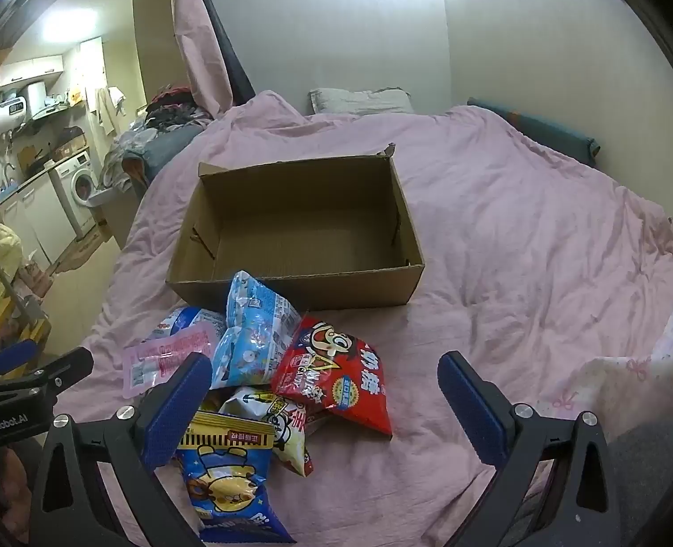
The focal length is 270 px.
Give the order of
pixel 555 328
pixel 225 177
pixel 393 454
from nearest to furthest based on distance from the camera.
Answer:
1. pixel 393 454
2. pixel 555 328
3. pixel 225 177

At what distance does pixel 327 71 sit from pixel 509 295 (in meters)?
1.716

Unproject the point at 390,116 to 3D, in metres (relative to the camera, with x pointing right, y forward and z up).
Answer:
(0.241, 1.044, 0.688)

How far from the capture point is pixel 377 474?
173 millimetres

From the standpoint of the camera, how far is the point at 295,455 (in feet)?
0.497

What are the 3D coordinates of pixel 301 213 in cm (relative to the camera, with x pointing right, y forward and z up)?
(-5.6, 43.5, 9.7)

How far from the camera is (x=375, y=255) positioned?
390mm

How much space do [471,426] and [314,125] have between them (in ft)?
3.904

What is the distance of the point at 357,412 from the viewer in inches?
7.46

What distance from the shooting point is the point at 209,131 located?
0.747 m

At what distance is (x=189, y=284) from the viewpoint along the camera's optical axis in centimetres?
26.4

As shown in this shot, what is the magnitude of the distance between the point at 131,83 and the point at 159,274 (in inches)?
141.25

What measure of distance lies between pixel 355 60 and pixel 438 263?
1657 millimetres

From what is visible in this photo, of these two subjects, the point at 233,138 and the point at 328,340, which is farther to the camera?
the point at 233,138

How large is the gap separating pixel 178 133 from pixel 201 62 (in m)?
0.536

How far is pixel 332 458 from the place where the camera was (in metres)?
0.191

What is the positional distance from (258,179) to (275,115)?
0.834 metres

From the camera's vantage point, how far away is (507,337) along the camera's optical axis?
0.865ft

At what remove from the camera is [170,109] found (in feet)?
2.640

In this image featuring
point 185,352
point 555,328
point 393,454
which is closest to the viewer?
point 393,454

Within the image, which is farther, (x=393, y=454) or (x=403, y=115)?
(x=403, y=115)

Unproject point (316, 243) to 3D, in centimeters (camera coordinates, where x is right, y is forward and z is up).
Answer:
(-2.9, 40.4, 4.5)
